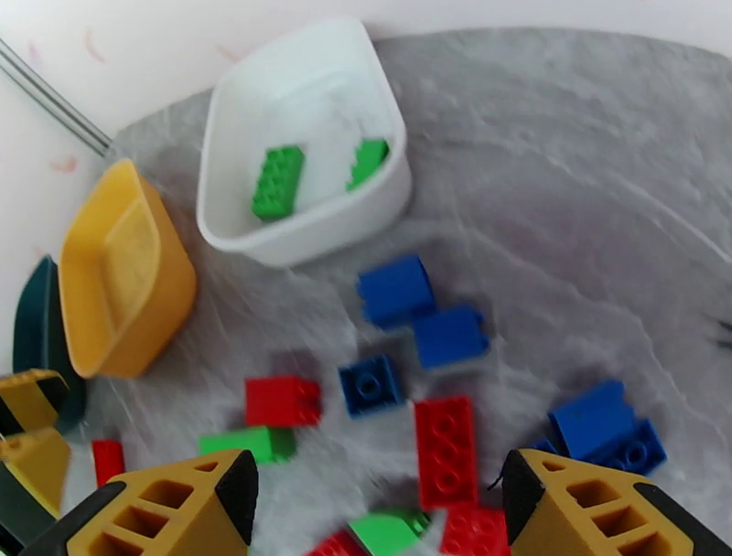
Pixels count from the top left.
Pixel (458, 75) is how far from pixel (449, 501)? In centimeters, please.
34.3 centimeters
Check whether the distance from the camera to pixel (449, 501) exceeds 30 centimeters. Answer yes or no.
no
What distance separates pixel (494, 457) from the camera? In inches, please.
8.0 inches
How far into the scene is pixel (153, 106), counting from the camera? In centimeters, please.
50.6 centimeters
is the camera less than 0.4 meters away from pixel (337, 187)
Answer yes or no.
yes
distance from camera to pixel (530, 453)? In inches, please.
3.3 inches
